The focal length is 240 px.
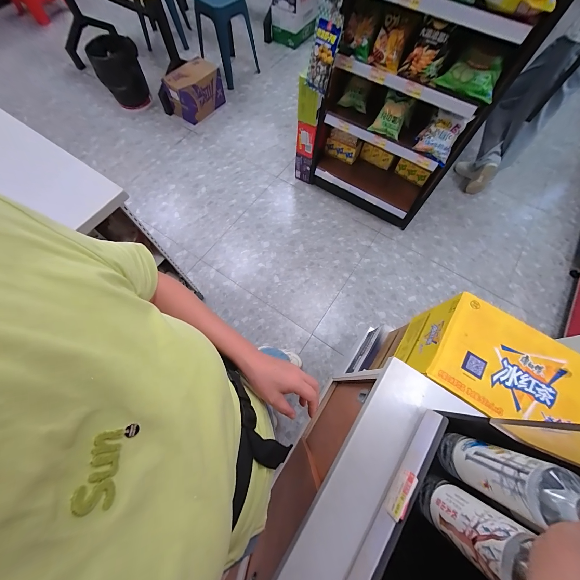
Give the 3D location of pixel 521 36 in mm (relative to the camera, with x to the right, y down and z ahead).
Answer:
(747, -821, 789)

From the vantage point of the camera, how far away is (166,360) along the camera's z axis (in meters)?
0.205

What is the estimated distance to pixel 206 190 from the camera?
5.330 ft

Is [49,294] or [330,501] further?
[330,501]

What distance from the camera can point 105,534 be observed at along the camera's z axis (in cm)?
14.1

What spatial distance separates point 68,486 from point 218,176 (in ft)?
5.958

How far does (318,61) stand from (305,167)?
0.560 meters

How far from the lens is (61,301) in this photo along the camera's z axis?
16.2cm

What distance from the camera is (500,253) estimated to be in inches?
61.10

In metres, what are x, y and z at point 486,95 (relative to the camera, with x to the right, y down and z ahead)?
(0.771, -0.760, 0.955)

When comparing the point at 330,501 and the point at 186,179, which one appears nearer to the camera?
the point at 330,501

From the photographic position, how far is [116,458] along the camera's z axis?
0.160 m

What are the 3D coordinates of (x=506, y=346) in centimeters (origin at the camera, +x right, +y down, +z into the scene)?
(43.3, 11.3, 48.6)

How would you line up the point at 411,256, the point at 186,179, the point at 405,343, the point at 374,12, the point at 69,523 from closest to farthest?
the point at 69,523 < the point at 405,343 < the point at 374,12 < the point at 411,256 < the point at 186,179

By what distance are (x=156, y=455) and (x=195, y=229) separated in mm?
1528

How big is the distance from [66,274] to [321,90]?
4.480 feet

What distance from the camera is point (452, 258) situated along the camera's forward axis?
151.6 centimetres

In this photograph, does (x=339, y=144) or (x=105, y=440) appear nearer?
(x=105, y=440)

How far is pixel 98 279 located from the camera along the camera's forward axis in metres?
0.188

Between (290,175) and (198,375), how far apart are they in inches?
69.54

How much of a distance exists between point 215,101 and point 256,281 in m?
1.639

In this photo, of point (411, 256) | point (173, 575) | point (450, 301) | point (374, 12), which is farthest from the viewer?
point (411, 256)

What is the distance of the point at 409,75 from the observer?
40.43 inches
